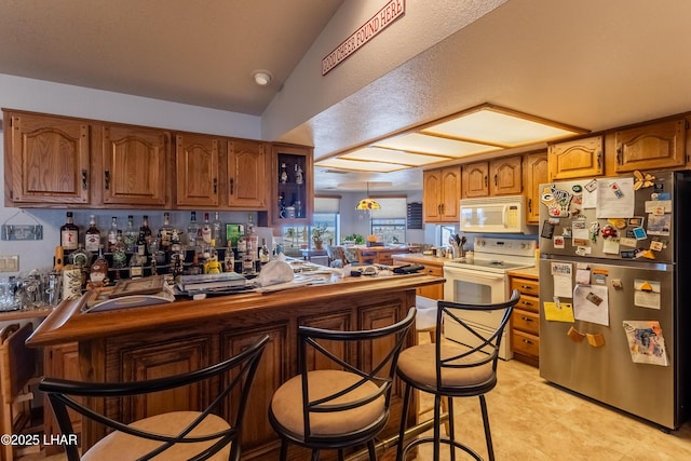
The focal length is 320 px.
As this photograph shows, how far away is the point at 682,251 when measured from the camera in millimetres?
2193

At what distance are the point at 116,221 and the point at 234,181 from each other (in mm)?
952

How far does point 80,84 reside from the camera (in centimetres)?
241

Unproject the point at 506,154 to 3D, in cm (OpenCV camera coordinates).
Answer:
(179, -84, 359)

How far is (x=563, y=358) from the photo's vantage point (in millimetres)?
2711

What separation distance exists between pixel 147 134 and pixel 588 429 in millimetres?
3817

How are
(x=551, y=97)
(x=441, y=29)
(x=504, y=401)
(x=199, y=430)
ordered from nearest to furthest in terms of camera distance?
1. (x=199, y=430)
2. (x=441, y=29)
3. (x=551, y=97)
4. (x=504, y=401)

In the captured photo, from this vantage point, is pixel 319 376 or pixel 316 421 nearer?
pixel 316 421

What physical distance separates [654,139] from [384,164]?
249 cm

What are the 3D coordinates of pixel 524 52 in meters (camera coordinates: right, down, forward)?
(0.76, -0.76, 1.38)

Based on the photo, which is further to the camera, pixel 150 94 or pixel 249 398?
pixel 150 94

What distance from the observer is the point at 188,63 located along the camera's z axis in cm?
226

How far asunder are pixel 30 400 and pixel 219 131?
2397 millimetres

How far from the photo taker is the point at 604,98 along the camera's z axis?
1931 mm

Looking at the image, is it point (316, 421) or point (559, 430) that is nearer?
point (316, 421)

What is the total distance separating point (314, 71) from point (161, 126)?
1478mm

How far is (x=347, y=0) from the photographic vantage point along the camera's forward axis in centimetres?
182

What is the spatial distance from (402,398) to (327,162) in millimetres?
2762

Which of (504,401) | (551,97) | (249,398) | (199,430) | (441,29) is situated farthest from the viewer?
(504,401)

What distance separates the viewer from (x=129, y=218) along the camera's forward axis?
258 cm

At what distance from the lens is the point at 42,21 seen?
183 cm

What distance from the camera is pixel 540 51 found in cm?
137

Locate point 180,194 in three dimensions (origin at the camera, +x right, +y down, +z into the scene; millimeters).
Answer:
(-1297, -281, 2547)
